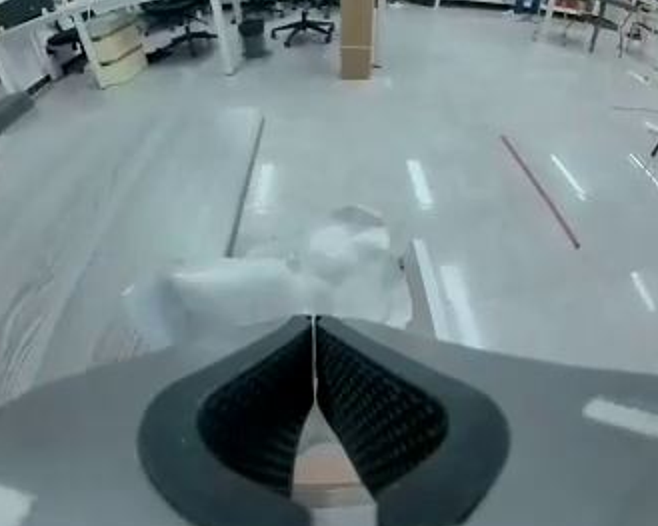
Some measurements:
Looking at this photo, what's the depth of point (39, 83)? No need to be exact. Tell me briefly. From the lens, point (39, 83) is about 2.0 m away.
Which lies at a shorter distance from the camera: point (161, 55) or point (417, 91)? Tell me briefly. The nearer to the camera, of point (161, 55) and point (417, 91), is point (417, 91).
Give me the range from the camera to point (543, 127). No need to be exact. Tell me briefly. The camera is separated from point (543, 127) by 1.4 m.
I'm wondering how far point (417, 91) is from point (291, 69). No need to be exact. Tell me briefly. The distance from point (291, 69) to point (417, 91) is 1.0 m.
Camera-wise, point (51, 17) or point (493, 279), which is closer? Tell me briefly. Weighing point (51, 17) against point (493, 279) for camera distance, the nearer is point (493, 279).
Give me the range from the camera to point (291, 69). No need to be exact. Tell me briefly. From the viewpoint of this photo, point (291, 69) is 1.9 m away.
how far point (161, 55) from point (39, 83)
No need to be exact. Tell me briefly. The real-world distance between point (161, 55) and point (39, 83) is approximately 1.5 m.
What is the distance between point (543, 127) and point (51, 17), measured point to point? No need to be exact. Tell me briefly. Measured point to point, point (543, 127) and point (51, 17) are 3.6 m apart.
